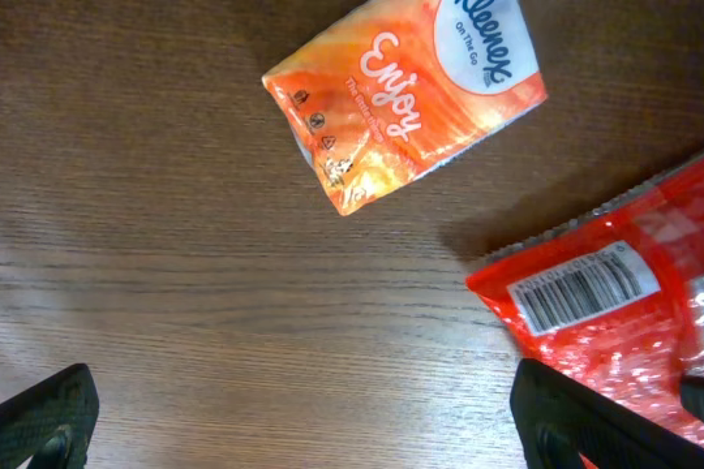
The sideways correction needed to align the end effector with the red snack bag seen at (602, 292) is 0.108 meters to the right.
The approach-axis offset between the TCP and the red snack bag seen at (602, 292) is 0.057 meters.
